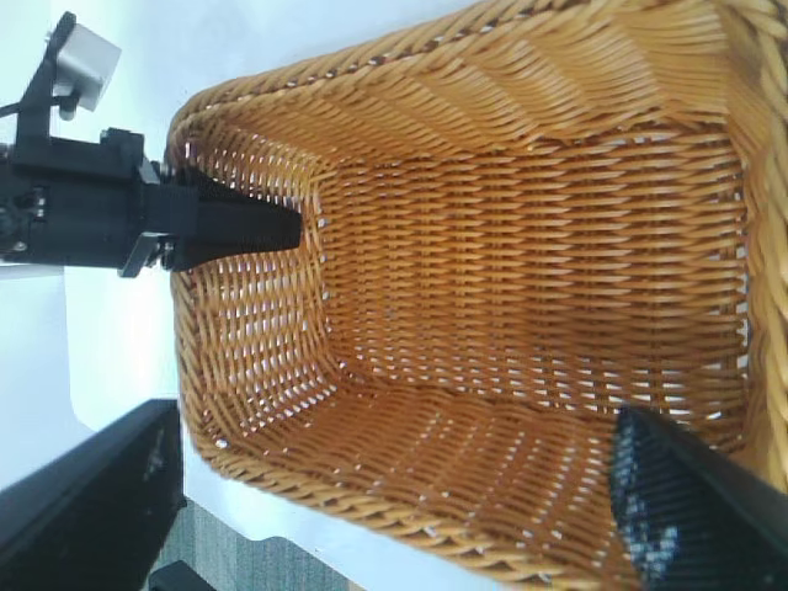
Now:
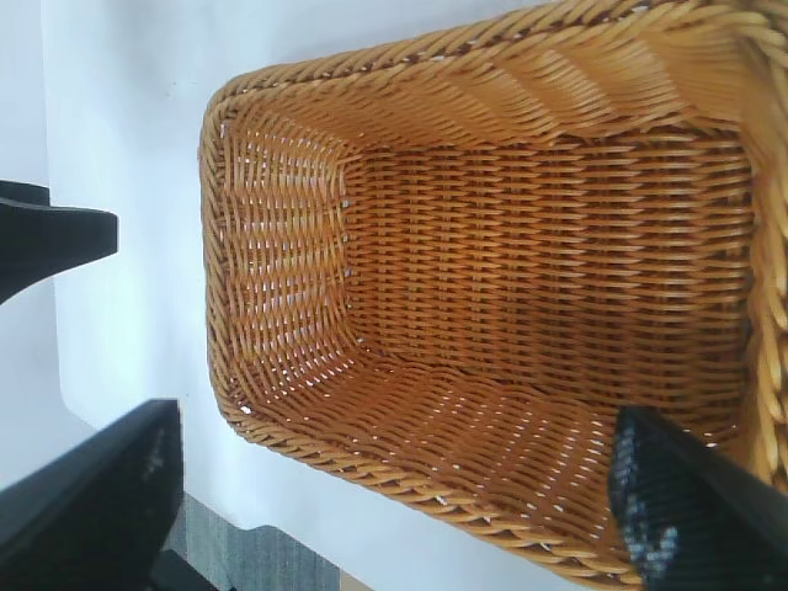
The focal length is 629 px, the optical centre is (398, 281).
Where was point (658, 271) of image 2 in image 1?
[648, 275]
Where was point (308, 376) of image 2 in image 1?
[287, 405]
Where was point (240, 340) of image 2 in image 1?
[213, 370]
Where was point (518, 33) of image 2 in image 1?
[487, 25]
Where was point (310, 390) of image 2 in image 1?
[290, 420]
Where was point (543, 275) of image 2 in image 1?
[529, 286]
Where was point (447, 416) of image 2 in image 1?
[434, 441]
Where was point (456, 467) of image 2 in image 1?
[445, 494]
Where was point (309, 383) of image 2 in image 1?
[288, 413]
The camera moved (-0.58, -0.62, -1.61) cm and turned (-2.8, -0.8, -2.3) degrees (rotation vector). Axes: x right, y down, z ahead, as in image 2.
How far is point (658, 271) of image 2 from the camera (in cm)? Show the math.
Same point in image 1: (648, 275)
Lens distortion: small
Without the rotation = (648, 275) rotated by (2.8, 0.8, 2.3) degrees = (659, 254)
Disparity in y = 254 - 271 = -17 px
Pixels from centre = 254 - 281 = -27 px
Depth = (focal length * move down - pixels from centre * move ahead) / disparity = (629 * (-0.62) - (-27) * (-1.61)) / (-17) = (-389.98 - 43.47) / (-17) = -433.45 / (-17) = 25.5 cm
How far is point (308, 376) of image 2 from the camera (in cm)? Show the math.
Same point in image 1: (287, 405)
Lens distortion: small
Without the rotation = (287, 405) rotated by (2.8, 0.8, 2.3) degrees = (293, 369)
Disparity in x = 293 - 308 = -15 px
Pixels from centre = 293 - 398 = -105 px
Depth = (focal length * move right - pixels from centre * move ahead) / disparity = (629 * (-0.58) - (-105) * (-1.61)) / (-15) = (-364.82 - 169.05) / (-15) = -533.87 / (-15) = 35.6 cm
